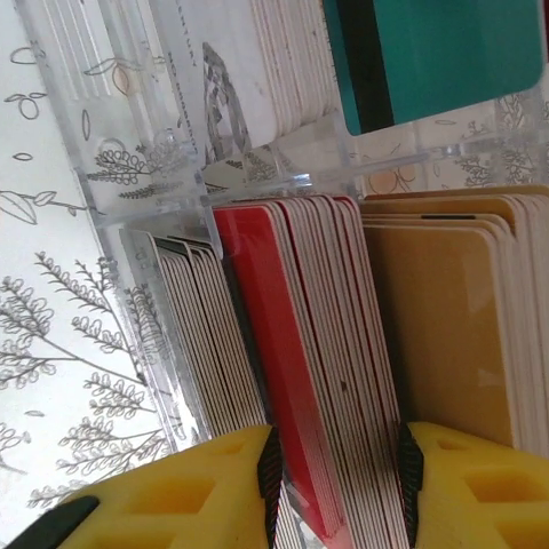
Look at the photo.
Input: From the gripper's perspective, how far above or below its aim is the rack @ (137, 137)? Report lengths in millimetres. Just the number. Positive means down.
Output: -52
Input: How far left/right must the TCP travel to sit in line with the red cards @ (286, 343)? Report lengths in millimetres. Just the number. Positive means right.
Output: -10
Input: fingertips to the rack @ (137, 137), forward component along the tool axis only? Report lengths in millimetres. Just the number.
Output: 71
Input: Find how much the red cards @ (286, 343) is above or below the end effector axis, per the wrist camera. Report lengths in millimetres. Just the number. Count down as positive.
Output: -23
